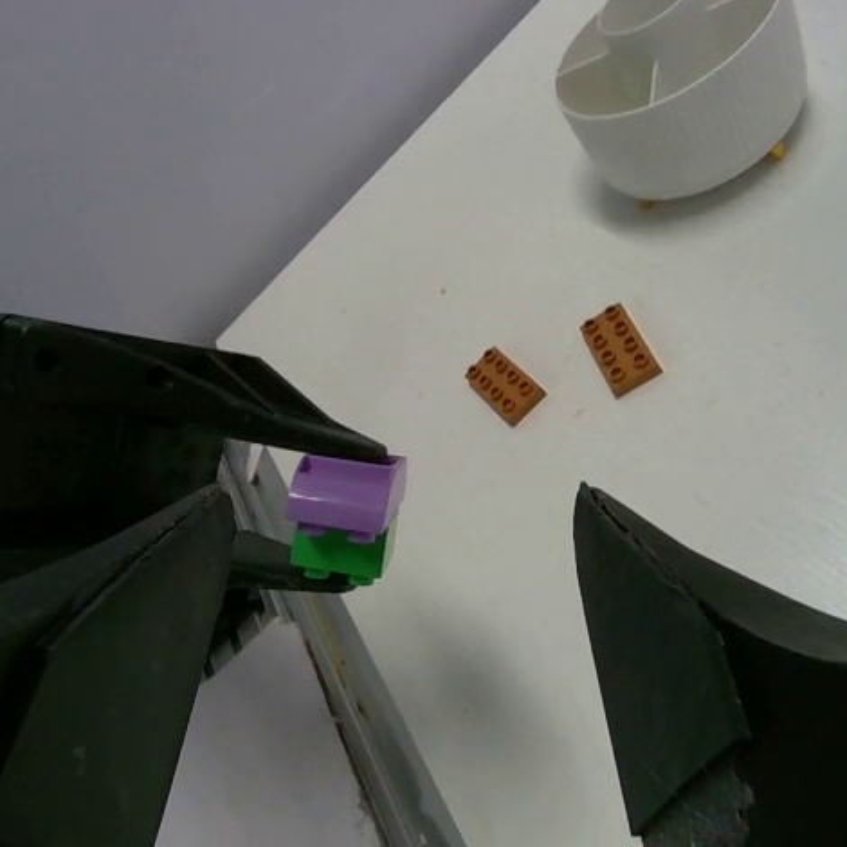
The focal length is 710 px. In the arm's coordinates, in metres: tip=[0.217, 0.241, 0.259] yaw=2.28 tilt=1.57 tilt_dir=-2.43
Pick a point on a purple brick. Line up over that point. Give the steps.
Purple brick: pixel (334, 494)
Where the gripper would land: (724, 758)
Offset right in the picture: about -0.056 m
Offset up in the picture: about 0.043 m
Picture right, in the arm's axes = (cos(yaw), sin(yaw)) = (cos(2.28), sin(2.28)) = (-0.651, 0.759)
Picture up, in the arm's axes = (-sin(yaw), cos(yaw)) = (-0.759, -0.651)
Move = offset right * picture right + offset up * picture up = -0.056 * (-0.651, 0.759) + 0.043 * (-0.759, -0.651) = (0.004, -0.070) m
New position = tip + move = (0.217, 0.241) + (0.004, -0.070) = (0.221, 0.171) m
Length of the move = sqrt(0.004^2 + (-0.070)^2) = 0.070 m
Already lined up (within 0.02 m)? 0.070 >= 0.02, so no
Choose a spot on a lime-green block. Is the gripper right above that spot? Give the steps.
Lime-green block: pixel (327, 554)
Where the gripper would land: (724, 758)
Offset right in the picture: about -0.071 m
Offset up in the picture: about 0.034 m
Picture right, in the arm's axes = (cos(yaw), sin(yaw)) = (cos(2.28), sin(2.28)) = (-0.651, 0.759)
Picture up, in the arm's axes = (-sin(yaw), cos(yaw)) = (-0.759, -0.651)
Move = offset right * picture right + offset up * picture up = -0.071 * (-0.651, 0.759) + 0.034 * (-0.759, -0.651) = (0.020, -0.076) m
New position = tip + move = (0.217, 0.241) + (0.020, -0.076) = (0.237, 0.165) m
Length of the move = sqrt(0.020^2 + (-0.076)^2) = 0.079 m
Lined up (within 0.02 m)? 0.079 >= 0.02, so no
